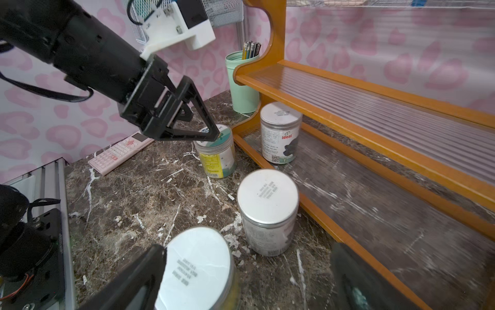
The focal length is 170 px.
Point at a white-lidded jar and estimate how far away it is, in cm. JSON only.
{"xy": [267, 192], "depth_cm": 24.0}
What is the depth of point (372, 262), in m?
0.236
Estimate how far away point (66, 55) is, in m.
0.146
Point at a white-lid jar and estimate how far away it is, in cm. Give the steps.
Location: (217, 152)
Edges: (200, 159), (234, 145)
Size in pixels = sqrt((234 - 200)**2 + (159 - 145)**2) = 37 px
True size ~ 7.7 cm
Distance from the camera = focal length * true size / size in pixels = 170 * 7.7 / 37 = 35.4 cm
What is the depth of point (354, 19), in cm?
45.2
